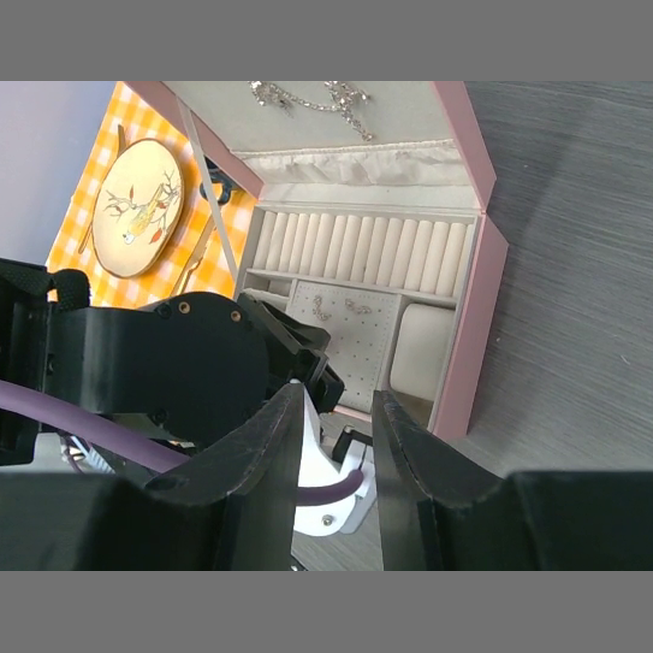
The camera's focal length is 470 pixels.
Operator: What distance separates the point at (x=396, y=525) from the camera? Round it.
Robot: Its depth is about 3 inches.
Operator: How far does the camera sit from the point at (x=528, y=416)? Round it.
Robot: I'd estimate 15 inches.
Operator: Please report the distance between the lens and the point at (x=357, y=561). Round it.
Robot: Depth: 17 inches.
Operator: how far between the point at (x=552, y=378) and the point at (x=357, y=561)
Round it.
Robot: 10 inches or so.
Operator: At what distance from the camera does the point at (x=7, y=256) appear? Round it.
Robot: Maybe 32 inches.
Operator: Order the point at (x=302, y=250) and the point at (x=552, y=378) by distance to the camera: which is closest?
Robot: The point at (x=552, y=378) is closest.
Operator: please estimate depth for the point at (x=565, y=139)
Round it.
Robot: It's about 15 inches away.
